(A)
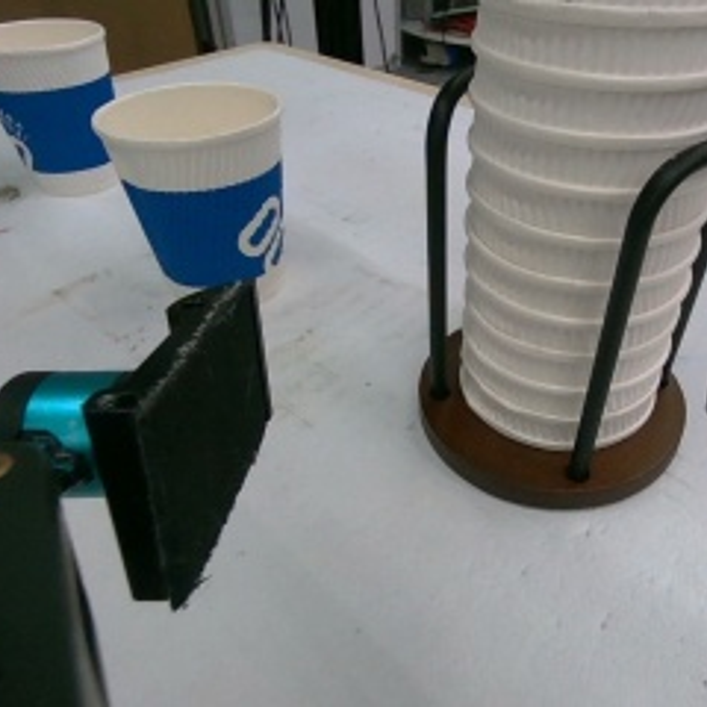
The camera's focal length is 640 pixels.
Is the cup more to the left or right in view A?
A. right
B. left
B.
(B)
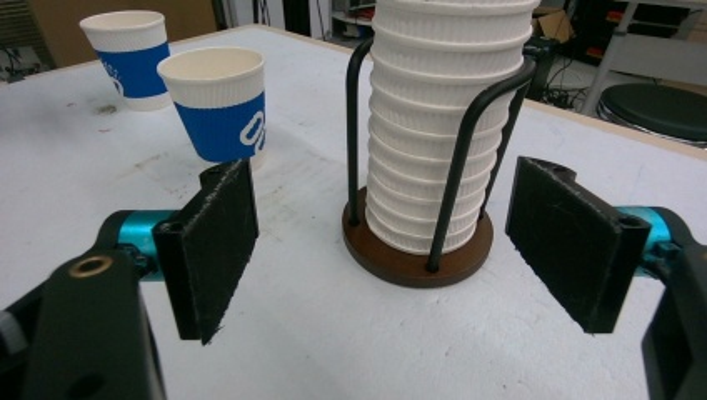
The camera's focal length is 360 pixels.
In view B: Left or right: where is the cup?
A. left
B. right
A.
